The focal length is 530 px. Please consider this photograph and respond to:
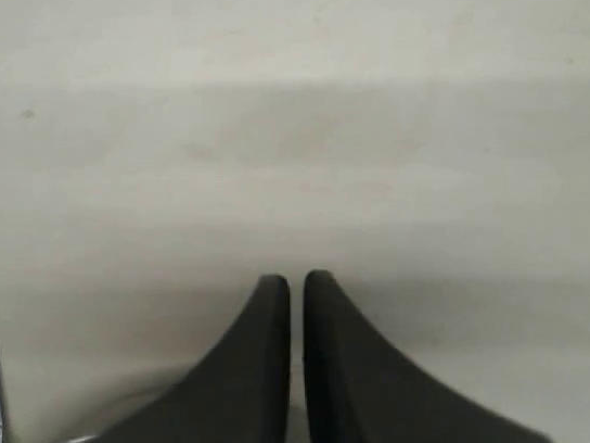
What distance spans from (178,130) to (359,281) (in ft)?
0.275

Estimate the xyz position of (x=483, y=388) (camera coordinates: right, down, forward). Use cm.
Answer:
(6.8, 6.0, 20.4)

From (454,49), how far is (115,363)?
0.165 meters

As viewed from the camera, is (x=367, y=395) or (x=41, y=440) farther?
(x=41, y=440)

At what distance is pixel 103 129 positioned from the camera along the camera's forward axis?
184mm

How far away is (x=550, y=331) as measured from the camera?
0.650ft

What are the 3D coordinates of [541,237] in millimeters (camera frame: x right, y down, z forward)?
(85, 5, 191)

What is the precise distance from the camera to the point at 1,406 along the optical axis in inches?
8.13

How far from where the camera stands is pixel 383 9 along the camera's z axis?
176 mm

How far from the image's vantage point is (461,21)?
17.6 centimetres

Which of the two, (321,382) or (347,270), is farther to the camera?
(347,270)

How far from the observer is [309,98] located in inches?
7.15

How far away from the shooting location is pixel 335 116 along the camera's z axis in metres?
0.183

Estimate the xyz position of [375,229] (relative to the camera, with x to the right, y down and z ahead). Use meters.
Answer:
(0.029, 0.003, 0.191)

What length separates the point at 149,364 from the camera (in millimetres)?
202

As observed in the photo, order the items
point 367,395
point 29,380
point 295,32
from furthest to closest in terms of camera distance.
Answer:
point 29,380
point 295,32
point 367,395

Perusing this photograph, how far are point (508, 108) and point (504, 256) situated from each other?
52mm

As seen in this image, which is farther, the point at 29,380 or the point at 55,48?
the point at 29,380

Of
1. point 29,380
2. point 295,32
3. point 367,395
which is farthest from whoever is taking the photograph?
point 29,380

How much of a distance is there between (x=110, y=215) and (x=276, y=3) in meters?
0.094

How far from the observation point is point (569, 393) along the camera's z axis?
0.666 ft

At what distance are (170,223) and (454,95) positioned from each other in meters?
0.108

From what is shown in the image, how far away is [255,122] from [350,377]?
12.4 cm
